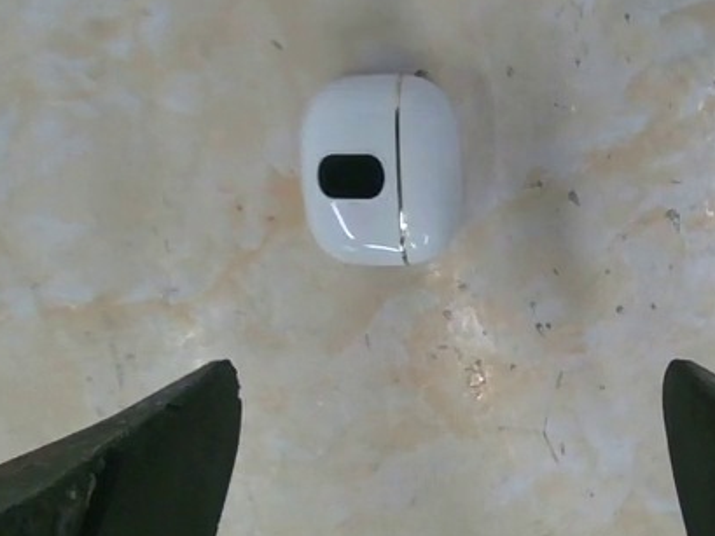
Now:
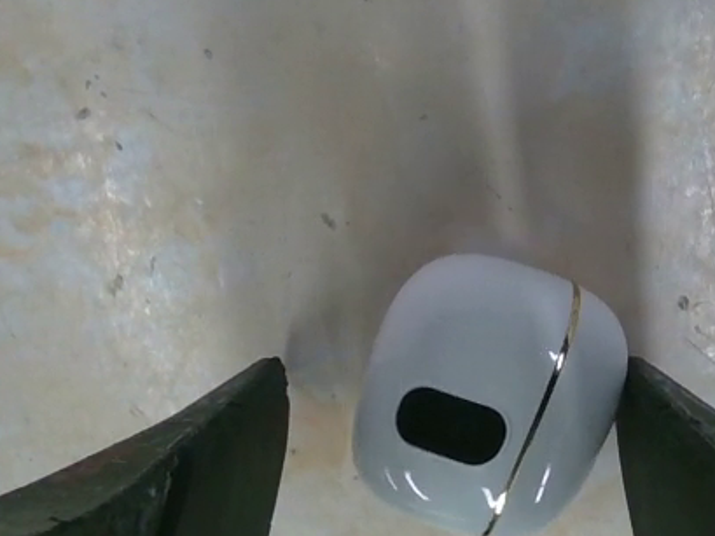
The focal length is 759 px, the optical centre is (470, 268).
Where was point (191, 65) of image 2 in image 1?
out of view
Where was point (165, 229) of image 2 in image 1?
[178, 65]
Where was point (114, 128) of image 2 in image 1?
[145, 2]
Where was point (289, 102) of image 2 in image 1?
out of view
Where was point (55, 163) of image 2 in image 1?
[111, 31]
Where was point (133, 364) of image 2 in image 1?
[163, 164]
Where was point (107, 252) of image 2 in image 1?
[143, 84]
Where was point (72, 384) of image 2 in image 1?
[125, 185]
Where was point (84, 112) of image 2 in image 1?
out of view
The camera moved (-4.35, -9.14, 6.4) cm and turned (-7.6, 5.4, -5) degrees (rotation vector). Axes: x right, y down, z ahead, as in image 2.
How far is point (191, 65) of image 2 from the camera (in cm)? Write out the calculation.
In image 1: out of view, so can't triangulate
Estimated depth ≈ 13.3 cm
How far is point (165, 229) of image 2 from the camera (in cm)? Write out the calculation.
In image 1: (178, 65)
Lens distortion: small
Without the rotation = (178, 65) rotated by (7.6, -5.4, 5) degrees = (101, -90)
Shift in y = -90 - 229 = -319 px
Pixels from centre = -90 - 268 = -358 px
Depth = (focal length · move down - pixels from centre · move ahead) / shift = (759 · (-9.14) - (-358) · 6.4) / (-319) = (-6937.26 - (-2291.2)) / (-319) = -4646.06 / (-319) = 14.6 cm
